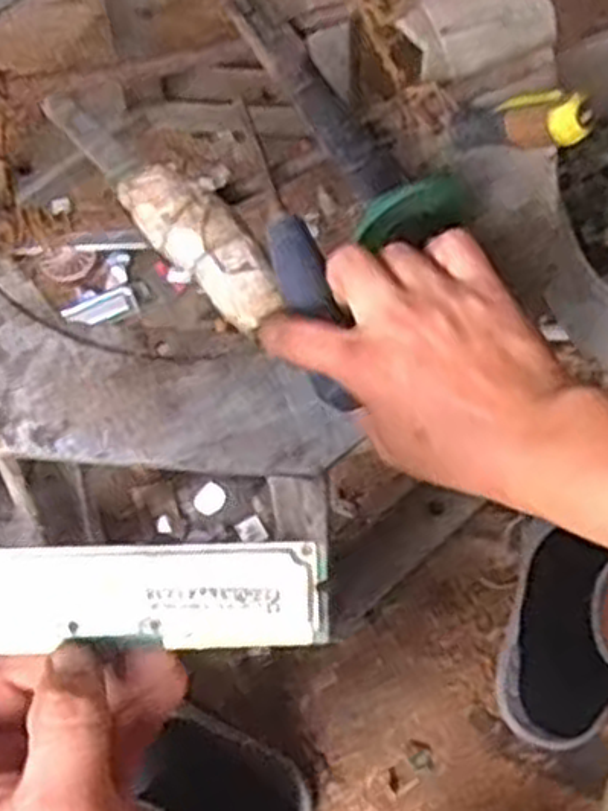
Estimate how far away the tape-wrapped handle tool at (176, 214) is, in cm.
55.1
